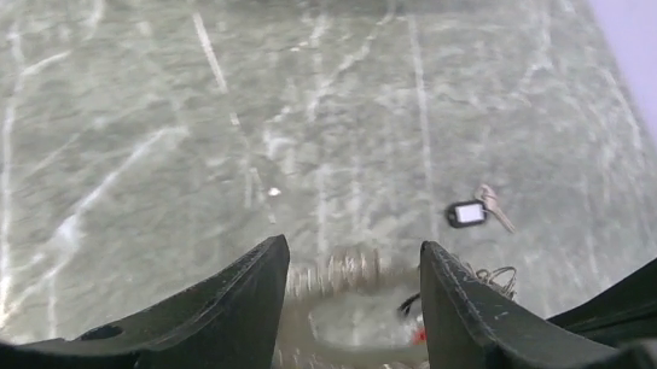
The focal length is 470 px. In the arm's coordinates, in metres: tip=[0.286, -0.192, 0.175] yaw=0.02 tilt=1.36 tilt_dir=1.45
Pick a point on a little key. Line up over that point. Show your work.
Little key: pixel (468, 215)
Spot straight below the gripper: (210, 321)
Offset right in the picture ≈ 0.205 m
Offset up in the picture ≈ 0.110 m
Picture right, in the arm's axes = (cos(yaw), sin(yaw)) = (cos(0.02), sin(0.02)) = (1.000, 0.020)
Picture up, in the arm's axes = (-sin(yaw), cos(yaw)) = (-0.020, 1.000)
Move = offset right * picture right + offset up * picture up = 0.205 * (1.000, 0.020) + 0.110 * (-0.020, 1.000) = (0.203, 0.114) m
New position = tip + move = (0.286, -0.192) + (0.203, 0.114) = (0.489, -0.078) m
Length of the move = sqrt(0.203^2 + 0.114^2) = 0.233 m
Lined up before moving (within 0.02 m)? 0.233 >= 0.02, so no
